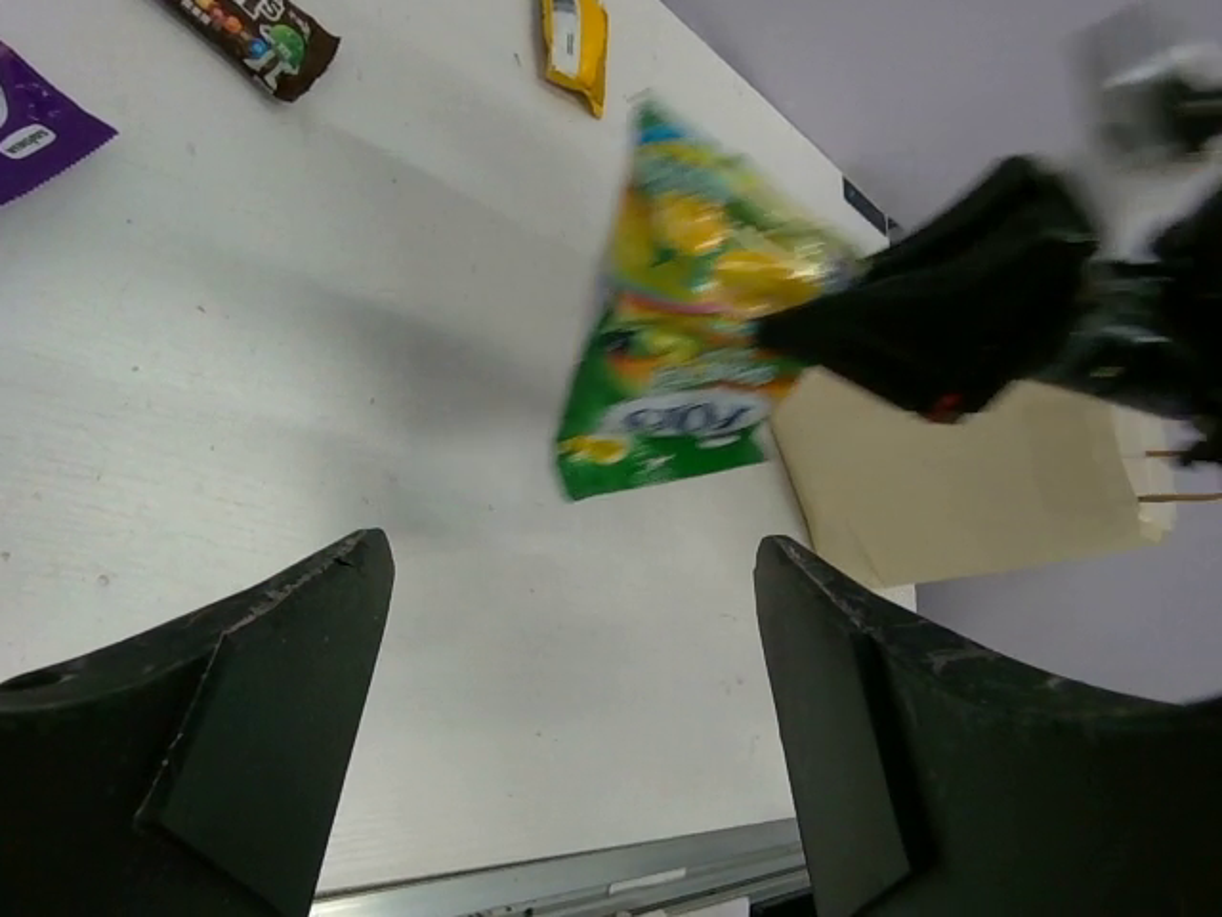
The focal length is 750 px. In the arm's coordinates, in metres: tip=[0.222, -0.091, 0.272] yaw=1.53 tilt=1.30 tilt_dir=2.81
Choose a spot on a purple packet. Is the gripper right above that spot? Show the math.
Purple packet: pixel (48, 132)
Where the gripper would land: (164, 624)
Gap right in the picture ≈ -0.081 m
Gap up in the picture ≈ 0.198 m
Picture right, in the arm's axes = (cos(yaw), sin(yaw)) = (cos(1.53), sin(1.53)) = (0.041, 0.999)
Picture up, in the arm's axes = (-sin(yaw), cos(yaw)) = (-0.999, 0.041)
Move = gap right × picture right + gap up × picture up = -0.081 × (0.041, 0.999) + 0.198 × (-0.999, 0.041) = (-0.201, -0.073) m
Target = tip + move = (0.222, -0.091) + (-0.201, -0.073) = (0.021, -0.164) m
Distance to move = √((-0.201)² + (-0.073)²) = 0.214 m
Lined up (within 0.02 m)? 0.214 ≥ 0.02, so no
